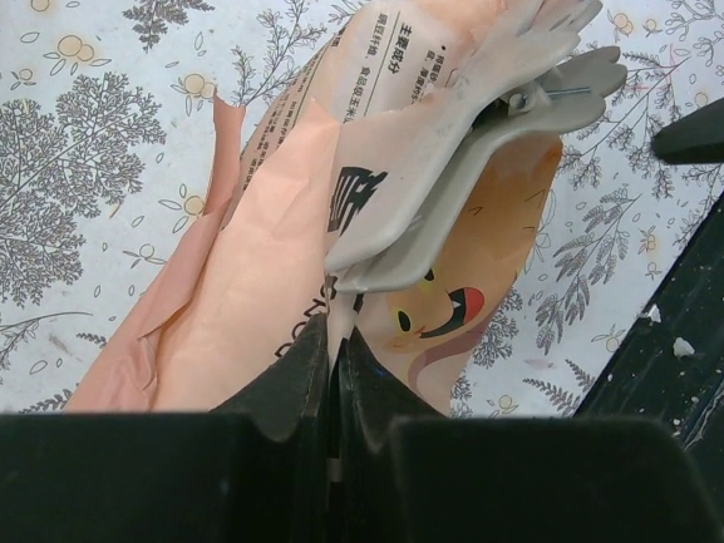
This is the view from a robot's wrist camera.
Estimate the distance from the camera to the spot at pixel 658,416.

296mm

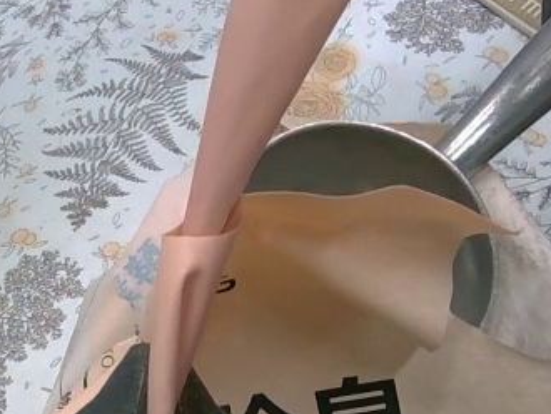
Estimate the distance from the camera to the spot at pixel 363,149.

196mm

